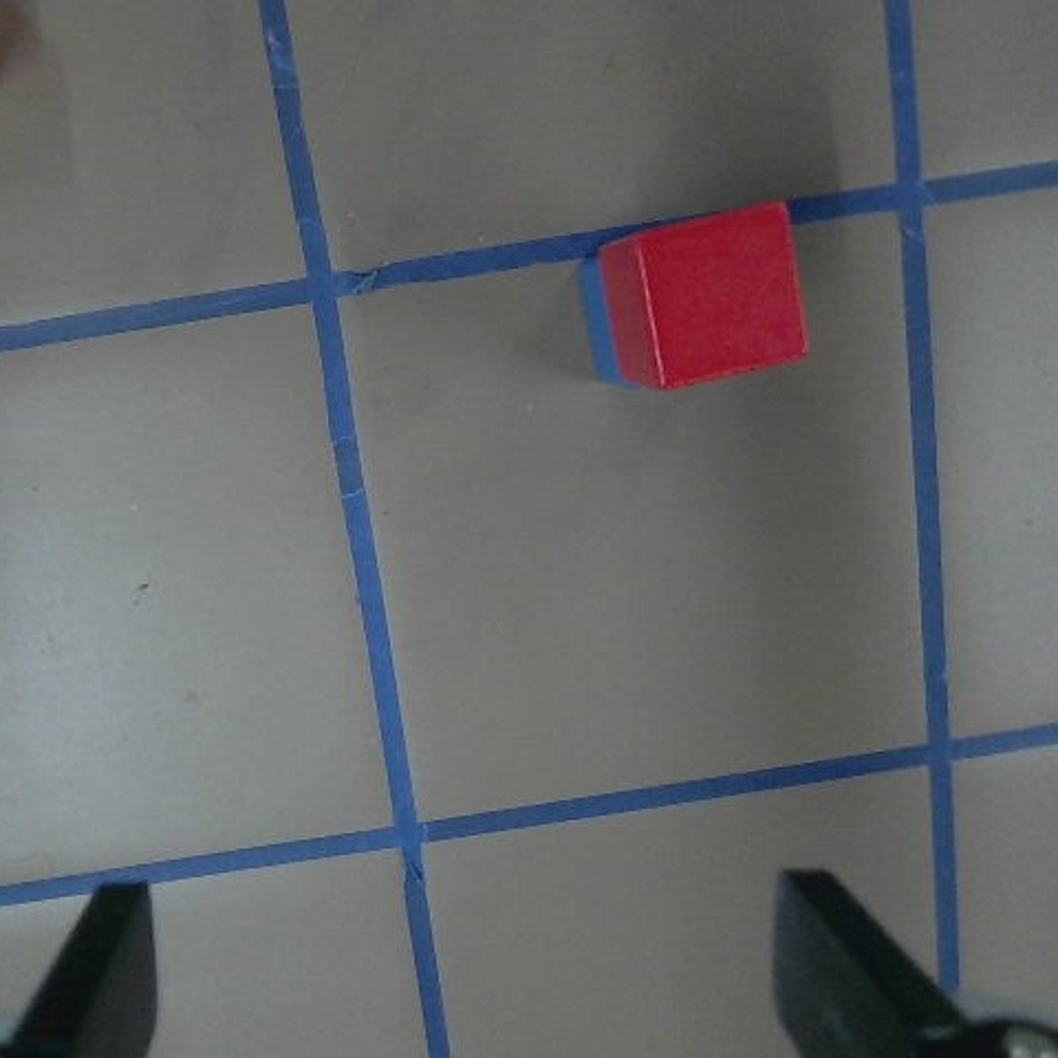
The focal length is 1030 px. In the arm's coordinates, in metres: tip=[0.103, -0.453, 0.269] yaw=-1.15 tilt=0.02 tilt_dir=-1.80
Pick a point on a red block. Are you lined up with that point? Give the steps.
Red block: at (704, 294)
Going straight down, the gripper lands at: (401, 586)
Offset right in the image: about 0.094 m
Offset up in the image: about 0.108 m
Image right, in the arm's axes = (cos(yaw), sin(yaw)) = (cos(-1.15), sin(-1.15)) = (0.408, -0.913)
Image up, in the arm's axes = (-sin(yaw), cos(yaw)) = (0.913, 0.408)
Move = offset right * image right + offset up * image up = 0.094 * (0.408, -0.913) + 0.108 * (0.913, 0.408) = (0.137, -0.042) m
Target = tip + move = (0.103, -0.453) + (0.137, -0.042) = (0.240, -0.495) m
Length of the move = sqrt(0.137^2 + (-0.042)^2) = 0.143 m
Lined up (within 0.02 m)? 0.143 >= 0.02, so no
